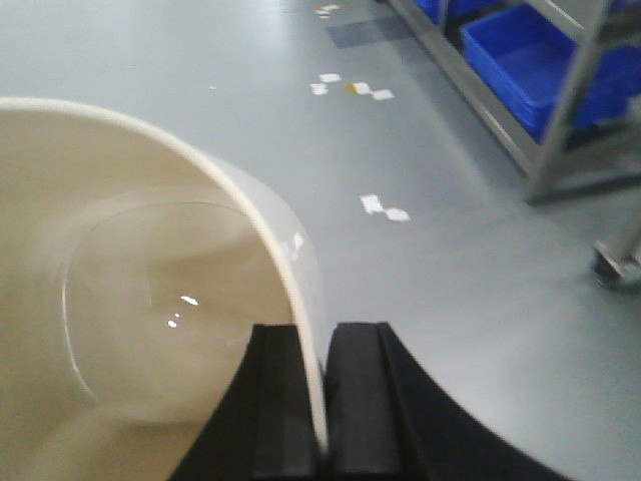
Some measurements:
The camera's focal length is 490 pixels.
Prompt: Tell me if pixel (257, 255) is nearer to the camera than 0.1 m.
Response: Nope

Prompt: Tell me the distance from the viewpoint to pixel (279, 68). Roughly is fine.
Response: Around 1.9 m

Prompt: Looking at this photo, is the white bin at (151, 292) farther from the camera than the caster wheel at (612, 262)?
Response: Nope

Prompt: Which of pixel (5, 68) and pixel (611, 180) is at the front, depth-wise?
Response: Pixel (611, 180)

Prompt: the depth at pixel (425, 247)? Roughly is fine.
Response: Around 1.3 m

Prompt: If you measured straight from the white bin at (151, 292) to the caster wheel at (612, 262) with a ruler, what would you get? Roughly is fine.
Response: Around 1.2 m

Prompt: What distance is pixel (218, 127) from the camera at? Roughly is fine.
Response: Around 1.7 m

